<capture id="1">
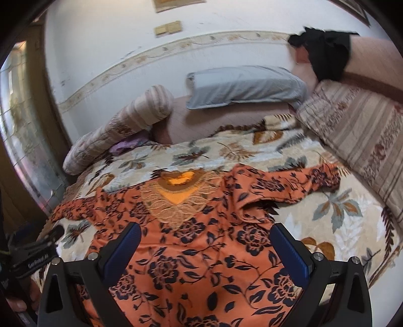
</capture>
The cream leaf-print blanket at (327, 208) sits 278 millimetres from the camera.
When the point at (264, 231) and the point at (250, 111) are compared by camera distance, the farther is the point at (250, 111).
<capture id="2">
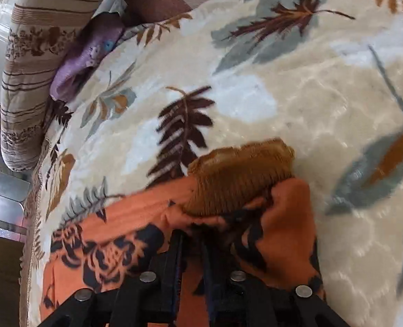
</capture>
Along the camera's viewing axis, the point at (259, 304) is 58 millimetres out.
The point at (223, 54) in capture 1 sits 727 millimetres from the camera.
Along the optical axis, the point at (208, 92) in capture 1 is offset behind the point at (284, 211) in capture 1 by 263 millimetres.
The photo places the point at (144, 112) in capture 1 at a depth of 568 millimetres.
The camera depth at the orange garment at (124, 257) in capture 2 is 117 millimetres.
